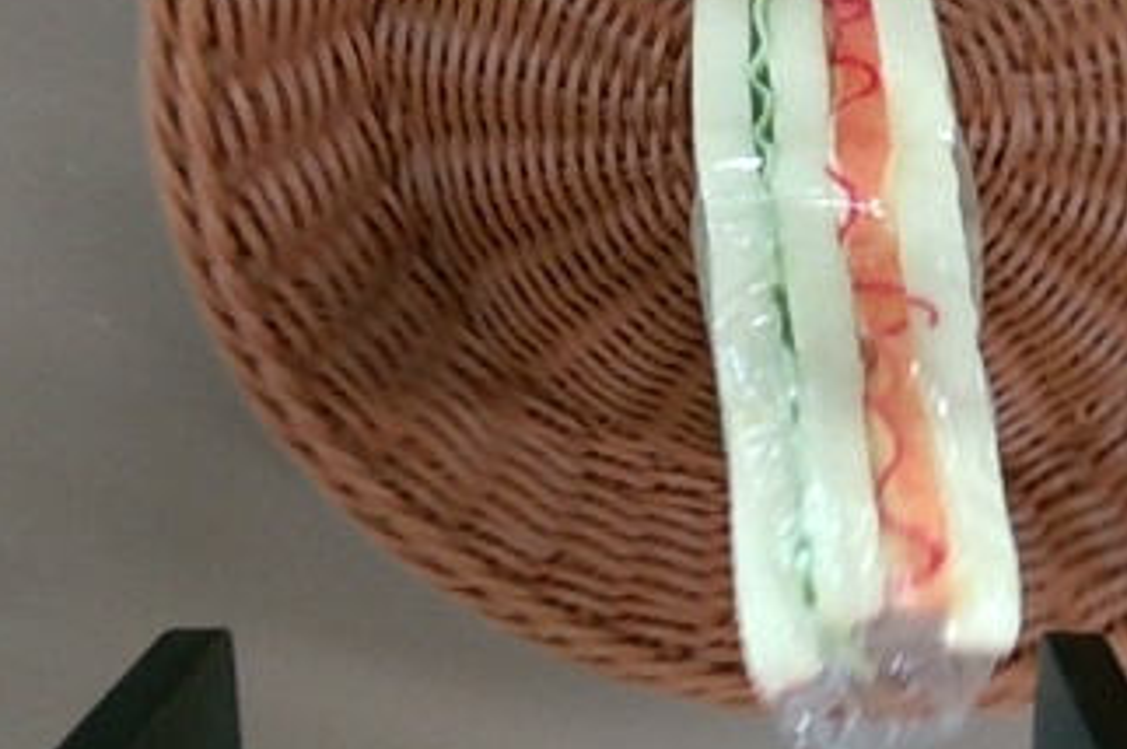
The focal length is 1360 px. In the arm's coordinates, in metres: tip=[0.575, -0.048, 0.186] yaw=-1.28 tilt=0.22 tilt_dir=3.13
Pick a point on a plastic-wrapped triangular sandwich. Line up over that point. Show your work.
Plastic-wrapped triangular sandwich: at (848, 309)
Going straight down, the gripper lands at: (716, 293)
Offset right in the picture ~ 0.025 m
Offset up in the picture ~ 0.000 m
Picture right, in the arm's axes = (cos(yaw), sin(yaw)) = (cos(-1.28), sin(-1.28)) = (0.287, -0.958)
Picture up, in the arm's axes = (-sin(yaw), cos(yaw)) = (0.958, 0.287)
Move = offset right * picture right + offset up * picture up = 0.025 * (0.287, -0.958) + 0.000 * (0.958, 0.287) = (0.007, -0.024) m
New position = tip + move = (0.575, -0.048) + (0.007, -0.024) = (0.582, -0.072) m
Length of the move = sqrt(0.007**2 + (-0.024)**2) = 0.025 m
Already lined up (within 0.02 m)? 0.025 >= 0.02, so no
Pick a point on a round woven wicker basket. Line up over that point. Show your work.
Round woven wicker basket: at (495, 201)
Going straight down, the gripper lands at: (716, 293)
Offset right in the picture ~ -0.060 m
Offset up in the picture ~ -0.009 m (as if seen from straight overhead; perspective puts the point's pixel above the landing spot)
Picture right, in the arm's axes = (cos(yaw), sin(yaw)) = (cos(-1.28), sin(-1.28)) = (0.287, -0.958)
Picture up, in the arm's axes = (-sin(yaw), cos(yaw)) = (0.958, 0.287)
Move = offset right * picture right + offset up * picture up = -0.060 * (0.287, -0.958) + (-0.009) * (0.958, 0.287) = (-0.026, 0.055) m
New position = tip + move = (0.575, -0.048) + (-0.026, 0.055) = (0.549, 0.007) m
Length of the move = sqrt((-0.026)**2 + 0.055**2) = 0.061 m
Already lined up (within 0.02 m)? 0.061 >= 0.02, so no
